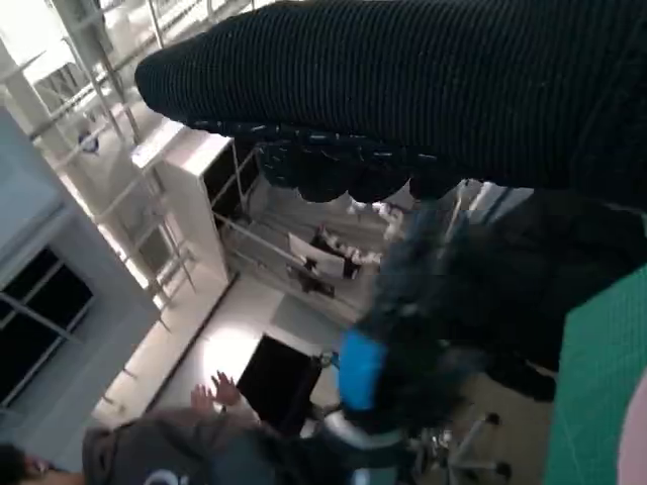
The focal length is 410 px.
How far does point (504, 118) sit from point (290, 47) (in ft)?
0.12

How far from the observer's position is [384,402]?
0.786 feet

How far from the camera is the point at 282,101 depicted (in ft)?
0.23

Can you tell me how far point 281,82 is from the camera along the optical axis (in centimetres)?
6.8

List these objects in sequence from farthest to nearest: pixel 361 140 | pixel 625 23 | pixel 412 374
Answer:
pixel 412 374 → pixel 361 140 → pixel 625 23

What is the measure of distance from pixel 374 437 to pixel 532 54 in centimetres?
24.9

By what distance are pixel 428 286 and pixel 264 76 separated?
17.6cm

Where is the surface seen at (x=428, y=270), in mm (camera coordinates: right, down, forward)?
(58, 16, 222)

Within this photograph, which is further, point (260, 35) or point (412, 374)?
point (412, 374)

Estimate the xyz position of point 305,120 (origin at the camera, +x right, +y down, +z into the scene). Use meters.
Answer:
(-0.003, -0.021, 0.070)

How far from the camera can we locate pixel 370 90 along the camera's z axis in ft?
0.21

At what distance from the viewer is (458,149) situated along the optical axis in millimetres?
63

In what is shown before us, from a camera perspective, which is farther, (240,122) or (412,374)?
(412,374)

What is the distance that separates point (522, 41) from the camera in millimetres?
55

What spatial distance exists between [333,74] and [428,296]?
0.584 feet

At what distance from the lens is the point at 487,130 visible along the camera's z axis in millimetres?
61

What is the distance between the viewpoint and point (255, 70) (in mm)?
70

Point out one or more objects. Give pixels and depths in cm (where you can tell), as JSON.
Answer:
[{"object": "glove", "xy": [425, 91], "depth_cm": 6.1}, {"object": "person", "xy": [193, 445]}]
